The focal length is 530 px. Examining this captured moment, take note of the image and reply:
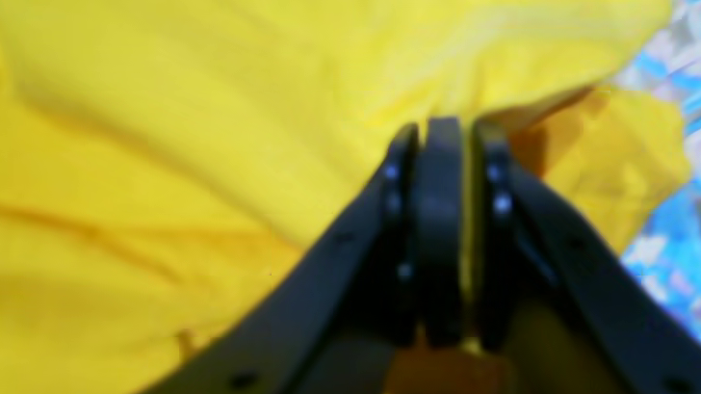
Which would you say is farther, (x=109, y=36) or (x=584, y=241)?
(x=109, y=36)

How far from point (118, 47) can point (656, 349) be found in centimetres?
15.6

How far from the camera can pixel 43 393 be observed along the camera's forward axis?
0.163 m

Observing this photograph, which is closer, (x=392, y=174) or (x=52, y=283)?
(x=392, y=174)

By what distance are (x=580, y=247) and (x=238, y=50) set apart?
4.81 inches

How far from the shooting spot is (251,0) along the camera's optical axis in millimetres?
169

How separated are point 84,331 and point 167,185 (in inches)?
1.81

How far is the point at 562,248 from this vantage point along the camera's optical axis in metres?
0.076

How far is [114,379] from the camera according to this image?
6.45 inches

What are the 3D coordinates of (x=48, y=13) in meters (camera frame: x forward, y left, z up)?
(0.163, 0.080, 0.051)

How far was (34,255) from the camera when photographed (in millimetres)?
165

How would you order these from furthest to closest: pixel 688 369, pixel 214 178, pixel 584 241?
pixel 214 178
pixel 584 241
pixel 688 369

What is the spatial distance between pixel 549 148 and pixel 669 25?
91 millimetres

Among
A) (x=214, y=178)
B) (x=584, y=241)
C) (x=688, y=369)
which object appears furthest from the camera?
(x=214, y=178)

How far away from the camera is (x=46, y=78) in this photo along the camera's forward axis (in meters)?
0.161

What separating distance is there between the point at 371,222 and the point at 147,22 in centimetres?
11.1

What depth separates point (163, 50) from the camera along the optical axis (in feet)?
0.534

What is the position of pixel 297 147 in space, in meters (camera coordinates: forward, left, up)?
(0.158, 0.014, 0.014)

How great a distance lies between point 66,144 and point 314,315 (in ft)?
0.409

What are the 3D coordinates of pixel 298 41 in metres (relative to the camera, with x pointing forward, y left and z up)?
(0.168, 0.015, 0.048)

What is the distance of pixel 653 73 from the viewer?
0.200 metres

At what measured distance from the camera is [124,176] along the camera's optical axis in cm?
16.6
